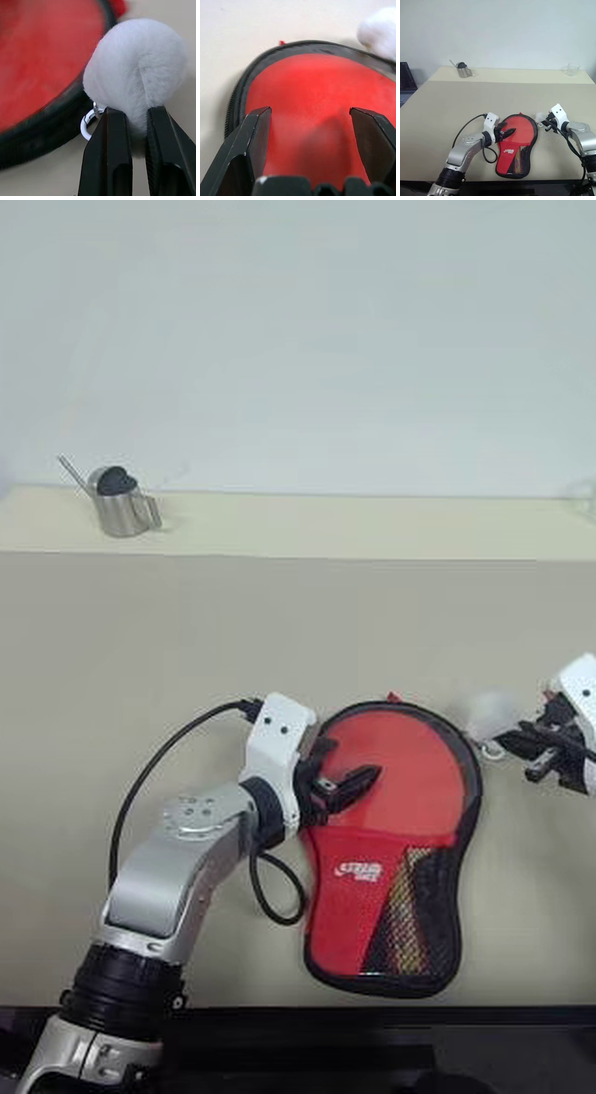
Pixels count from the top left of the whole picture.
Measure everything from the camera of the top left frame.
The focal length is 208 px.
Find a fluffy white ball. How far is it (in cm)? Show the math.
Location: (135, 72)
Endpoints: (110, 107), (166, 24)
Size in pixels = √((166 - 110)² + (107 - 24)²) = 100 px
True size ≈ 4.0 cm
Distance from the camera = focal length · true size / size in pixels = 208 · 4.0 / 100 = 8.3 cm
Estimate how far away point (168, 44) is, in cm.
8.0
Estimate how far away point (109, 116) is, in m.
0.075
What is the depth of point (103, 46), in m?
0.083
